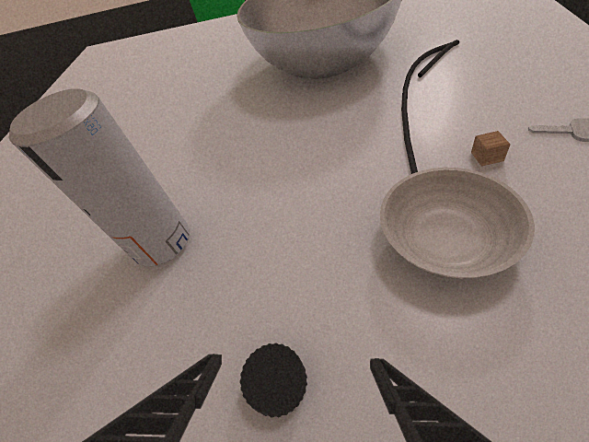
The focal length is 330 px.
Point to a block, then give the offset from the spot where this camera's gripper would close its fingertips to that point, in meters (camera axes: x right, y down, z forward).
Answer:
[490, 148], offset (0.155, -0.115, 0.128)

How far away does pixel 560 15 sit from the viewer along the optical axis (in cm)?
40.5

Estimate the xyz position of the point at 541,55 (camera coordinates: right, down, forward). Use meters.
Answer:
(0.267, -0.179, 0.361)

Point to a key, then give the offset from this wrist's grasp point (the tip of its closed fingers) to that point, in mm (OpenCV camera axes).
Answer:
(573,128), offset (235, -136, 145)

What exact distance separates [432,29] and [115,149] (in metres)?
0.435

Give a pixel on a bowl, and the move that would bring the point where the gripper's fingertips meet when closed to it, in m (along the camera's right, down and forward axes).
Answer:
(456, 222), offset (0.119, -0.056, 0.108)

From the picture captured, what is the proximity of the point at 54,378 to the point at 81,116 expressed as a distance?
0.181 meters

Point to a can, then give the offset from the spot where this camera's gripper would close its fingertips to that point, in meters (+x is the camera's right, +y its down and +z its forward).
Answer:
(100, 173), offset (-0.119, -0.086, 0.067)

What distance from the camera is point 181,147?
0.383m

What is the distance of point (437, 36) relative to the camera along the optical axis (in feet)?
1.413

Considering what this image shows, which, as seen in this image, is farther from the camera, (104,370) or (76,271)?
(76,271)

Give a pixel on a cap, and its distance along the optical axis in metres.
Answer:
(273, 380), 0.192 metres

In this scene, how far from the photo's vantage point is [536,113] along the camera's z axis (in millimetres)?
307

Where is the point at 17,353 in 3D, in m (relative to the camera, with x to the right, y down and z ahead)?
(-0.209, 0.100, 0.252)

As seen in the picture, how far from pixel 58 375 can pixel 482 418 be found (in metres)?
0.270

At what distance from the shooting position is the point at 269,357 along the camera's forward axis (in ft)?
0.658

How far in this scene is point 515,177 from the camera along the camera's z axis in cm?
26.6

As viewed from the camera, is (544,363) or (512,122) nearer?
(544,363)

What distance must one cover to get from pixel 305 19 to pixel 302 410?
482 millimetres

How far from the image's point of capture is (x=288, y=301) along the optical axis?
236mm

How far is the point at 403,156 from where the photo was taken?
30.5 cm

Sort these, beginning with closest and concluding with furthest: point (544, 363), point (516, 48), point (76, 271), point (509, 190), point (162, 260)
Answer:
point (544, 363), point (509, 190), point (162, 260), point (76, 271), point (516, 48)
